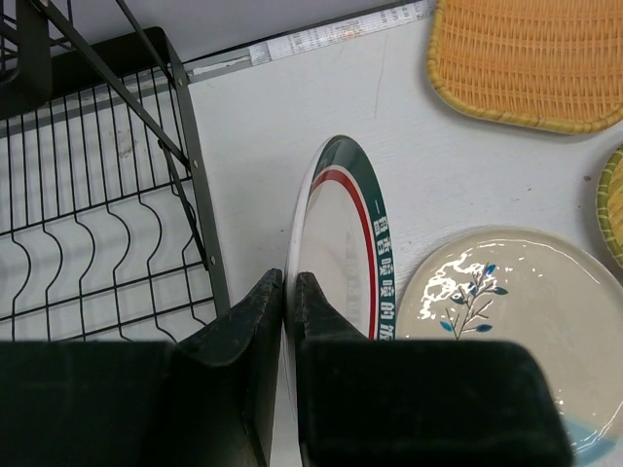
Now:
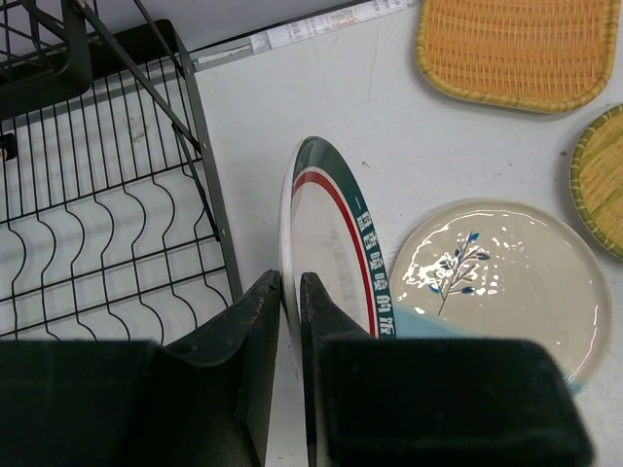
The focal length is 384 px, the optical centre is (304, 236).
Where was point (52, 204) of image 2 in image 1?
[28, 223]
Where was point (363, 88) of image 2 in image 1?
[369, 103]
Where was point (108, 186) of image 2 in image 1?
[91, 205]
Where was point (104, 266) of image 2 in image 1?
[82, 293]
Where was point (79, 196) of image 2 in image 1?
[58, 214]
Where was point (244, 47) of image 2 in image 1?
[243, 58]
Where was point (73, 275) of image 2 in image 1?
[48, 303]
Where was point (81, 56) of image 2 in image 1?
[37, 63]
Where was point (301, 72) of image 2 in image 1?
[302, 86]
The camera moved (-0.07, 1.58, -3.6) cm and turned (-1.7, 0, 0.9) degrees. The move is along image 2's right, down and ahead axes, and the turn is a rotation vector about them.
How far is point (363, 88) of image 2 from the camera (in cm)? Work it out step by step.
Match in image 1: (369, 103)
Lens distortion: small
Without the rotation = (369, 103) rotated by (1.7, 0, -0.9) degrees = (367, 89)
Parallax in x = 367 - 363 = 4 px, too small to triangulate
Estimated depth ~ 42.9 cm
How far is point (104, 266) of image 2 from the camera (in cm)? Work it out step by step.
Match in image 1: (82, 293)
Lens distortion: small
Without the rotation = (82, 293) rotated by (1.7, 0, -0.9) degrees = (84, 285)
Parallax in x = 84 - 104 = -20 px
Pixels from centre = 84 - 304 = -220 px
Depth = (focal length * move right - pixels from centre * move ahead) / parallax = (384 * (-0.07) - (-220) * (-3.6)) / (-20) = (-26.88 - 792) / (-20) = -818.88 / (-20) = 40.9 cm
